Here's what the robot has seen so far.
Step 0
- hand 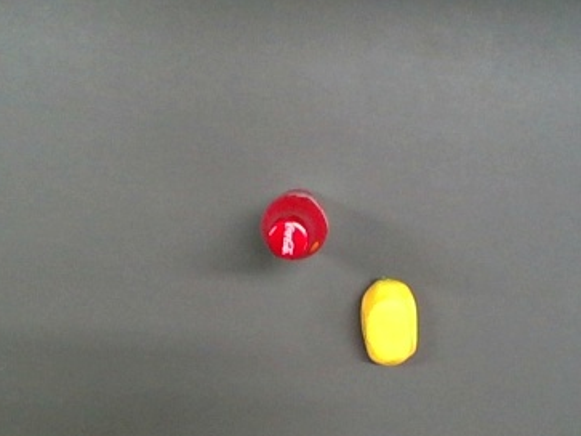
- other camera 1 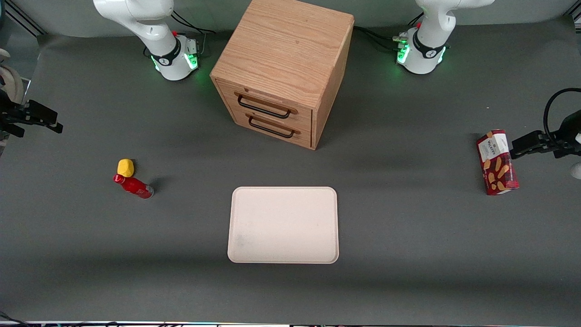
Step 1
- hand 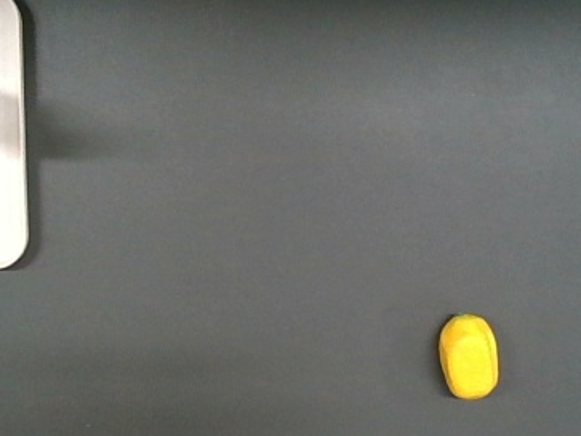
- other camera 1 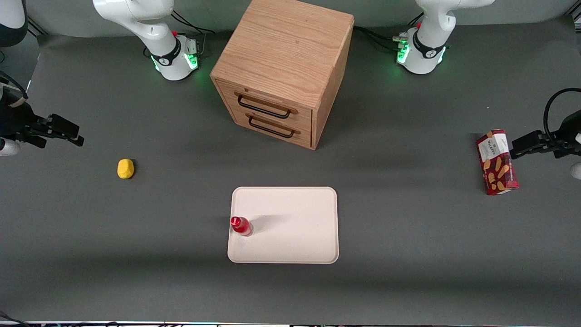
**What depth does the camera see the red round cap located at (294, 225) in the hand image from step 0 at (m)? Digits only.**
0.402

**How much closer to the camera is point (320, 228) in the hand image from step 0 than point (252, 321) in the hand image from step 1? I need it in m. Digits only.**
0.138

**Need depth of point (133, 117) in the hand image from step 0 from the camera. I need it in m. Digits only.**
0.584

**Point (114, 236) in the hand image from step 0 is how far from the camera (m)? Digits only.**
0.594

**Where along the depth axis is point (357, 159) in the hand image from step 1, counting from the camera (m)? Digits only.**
0.584

